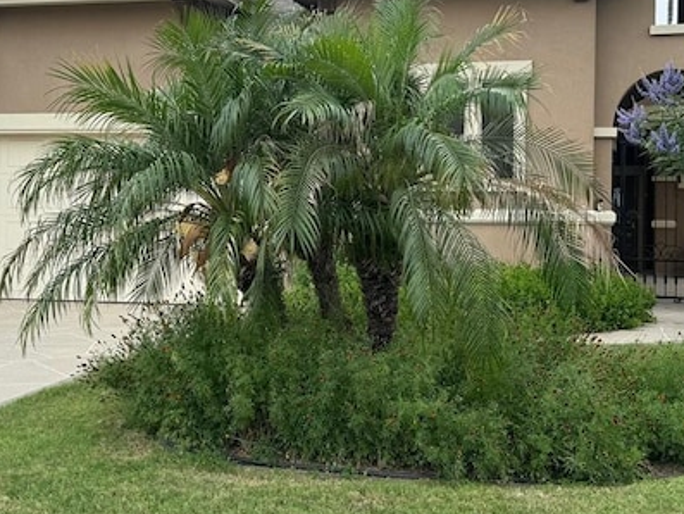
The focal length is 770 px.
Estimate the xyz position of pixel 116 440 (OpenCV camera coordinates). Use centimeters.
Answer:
(-164, 133, 580)

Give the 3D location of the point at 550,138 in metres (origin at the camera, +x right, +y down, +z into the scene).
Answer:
(1.64, -0.93, 5.97)

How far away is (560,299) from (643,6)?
24.5ft

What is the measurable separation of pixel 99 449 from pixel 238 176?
2165 mm

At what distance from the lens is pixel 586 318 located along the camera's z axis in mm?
9410

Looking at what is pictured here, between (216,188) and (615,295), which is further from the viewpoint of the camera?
(615,295)

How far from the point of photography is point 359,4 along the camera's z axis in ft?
37.8

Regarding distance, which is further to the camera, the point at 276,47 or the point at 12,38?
the point at 12,38

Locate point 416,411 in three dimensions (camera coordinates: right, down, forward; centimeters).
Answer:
(48, 98, 498)

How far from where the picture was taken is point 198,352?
5.75 m

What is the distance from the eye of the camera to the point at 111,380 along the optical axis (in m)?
6.27

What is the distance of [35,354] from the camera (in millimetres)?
9005

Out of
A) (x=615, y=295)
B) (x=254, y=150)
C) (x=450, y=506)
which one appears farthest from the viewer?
(x=615, y=295)

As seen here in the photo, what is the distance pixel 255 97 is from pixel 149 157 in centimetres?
90

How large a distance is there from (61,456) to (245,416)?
1.30 metres

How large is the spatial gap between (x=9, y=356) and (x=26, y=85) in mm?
5758

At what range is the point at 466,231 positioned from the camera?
5.26 meters

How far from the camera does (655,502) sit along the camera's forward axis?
453cm

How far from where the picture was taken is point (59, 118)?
40.9ft

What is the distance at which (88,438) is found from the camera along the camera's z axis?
5.83m

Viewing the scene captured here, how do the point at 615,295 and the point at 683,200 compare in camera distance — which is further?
the point at 683,200

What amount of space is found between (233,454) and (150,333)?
153 cm

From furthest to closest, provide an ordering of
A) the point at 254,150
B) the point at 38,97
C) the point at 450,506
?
the point at 38,97
the point at 254,150
the point at 450,506
